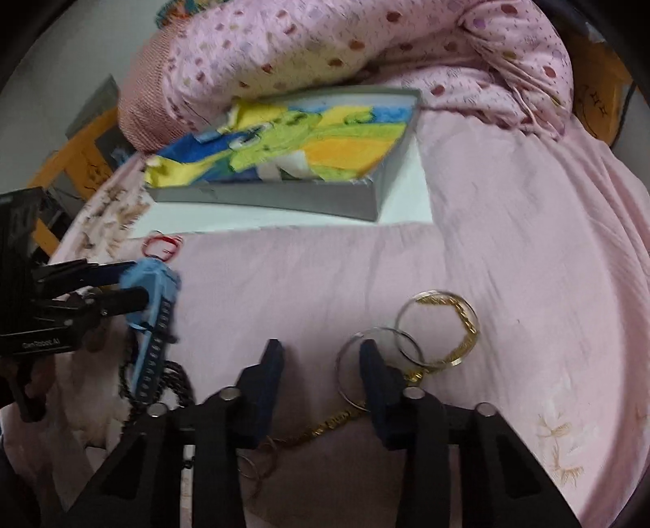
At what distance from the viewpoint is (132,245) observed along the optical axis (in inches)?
9.89

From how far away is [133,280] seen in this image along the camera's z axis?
0.159 m

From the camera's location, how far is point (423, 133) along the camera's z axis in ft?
0.736

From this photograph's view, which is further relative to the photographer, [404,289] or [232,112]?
[232,112]

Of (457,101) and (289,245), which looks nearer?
(289,245)

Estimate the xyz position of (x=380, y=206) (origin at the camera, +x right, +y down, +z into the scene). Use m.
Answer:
(0.042, -0.054, 0.168)

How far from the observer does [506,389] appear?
0.264ft

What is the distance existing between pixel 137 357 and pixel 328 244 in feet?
0.567

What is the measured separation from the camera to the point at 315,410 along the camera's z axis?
10.8 centimetres

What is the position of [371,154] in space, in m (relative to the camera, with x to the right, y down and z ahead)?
(0.050, -0.125, 0.217)

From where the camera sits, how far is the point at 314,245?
167 millimetres

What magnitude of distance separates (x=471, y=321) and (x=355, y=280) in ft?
0.226

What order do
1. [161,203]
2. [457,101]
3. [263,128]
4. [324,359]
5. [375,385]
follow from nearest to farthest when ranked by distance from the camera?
[375,385] → [324,359] → [457,101] → [161,203] → [263,128]

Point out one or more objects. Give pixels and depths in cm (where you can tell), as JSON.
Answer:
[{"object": "gold chain", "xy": [463, 325]}, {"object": "watch", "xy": [157, 284], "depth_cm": 15.8}, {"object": "silver ring", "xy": [349, 366]}]

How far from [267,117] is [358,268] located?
1.192 ft

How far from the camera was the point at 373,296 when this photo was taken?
13.3 cm

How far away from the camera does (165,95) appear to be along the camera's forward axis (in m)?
0.316

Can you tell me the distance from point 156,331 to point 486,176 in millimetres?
275
